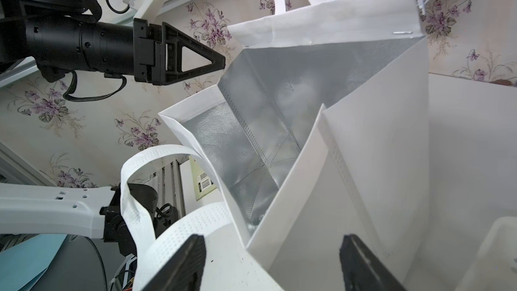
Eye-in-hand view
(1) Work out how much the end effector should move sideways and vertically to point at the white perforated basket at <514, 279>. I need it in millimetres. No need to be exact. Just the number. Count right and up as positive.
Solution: (258, -148)
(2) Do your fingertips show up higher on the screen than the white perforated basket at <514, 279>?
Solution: yes
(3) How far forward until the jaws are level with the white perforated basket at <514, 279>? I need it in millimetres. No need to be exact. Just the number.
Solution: 70
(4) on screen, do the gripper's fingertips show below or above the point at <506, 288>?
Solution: above
